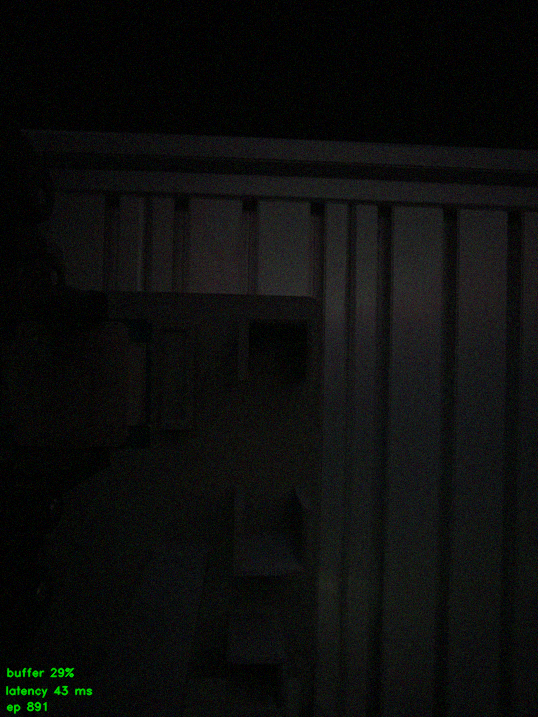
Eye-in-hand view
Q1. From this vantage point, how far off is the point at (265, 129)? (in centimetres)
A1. 111.8 centimetres

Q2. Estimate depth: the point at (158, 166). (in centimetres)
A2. 26.0 centimetres

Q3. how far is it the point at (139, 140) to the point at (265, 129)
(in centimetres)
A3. 97.2 centimetres

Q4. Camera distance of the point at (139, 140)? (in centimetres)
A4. 25.8 centimetres

